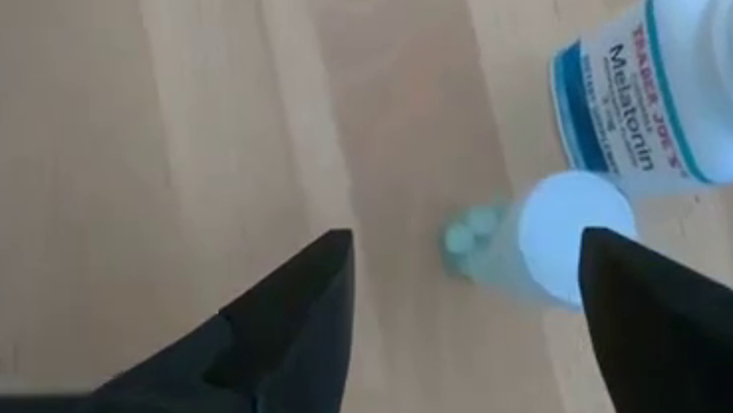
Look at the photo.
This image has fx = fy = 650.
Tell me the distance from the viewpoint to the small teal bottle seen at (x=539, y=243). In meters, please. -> Roughly 0.125 meters
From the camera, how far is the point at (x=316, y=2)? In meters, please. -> Roughly 0.184 meters
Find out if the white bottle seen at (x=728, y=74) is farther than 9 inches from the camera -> No
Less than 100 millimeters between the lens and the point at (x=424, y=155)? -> No
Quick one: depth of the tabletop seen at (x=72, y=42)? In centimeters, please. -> Roughly 17.3 centimeters
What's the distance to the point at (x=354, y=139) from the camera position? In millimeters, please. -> Roughly 183 millimeters
